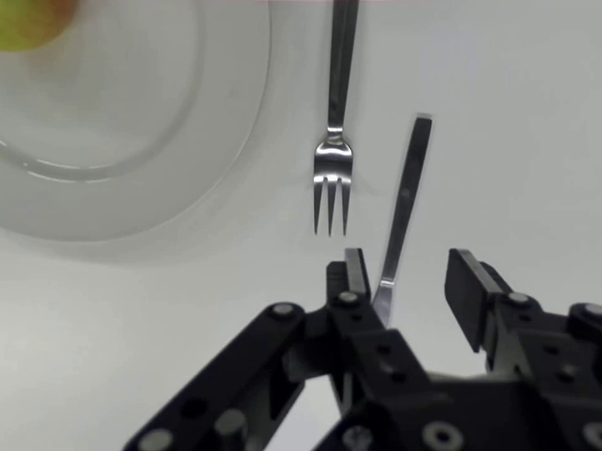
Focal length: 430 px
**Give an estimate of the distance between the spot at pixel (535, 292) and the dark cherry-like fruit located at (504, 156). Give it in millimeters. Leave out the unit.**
Not visible.

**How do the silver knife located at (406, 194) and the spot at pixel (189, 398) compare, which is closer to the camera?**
spot at pixel (189, 398)

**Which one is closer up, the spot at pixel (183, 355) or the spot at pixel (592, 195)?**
spot at pixel (592, 195)

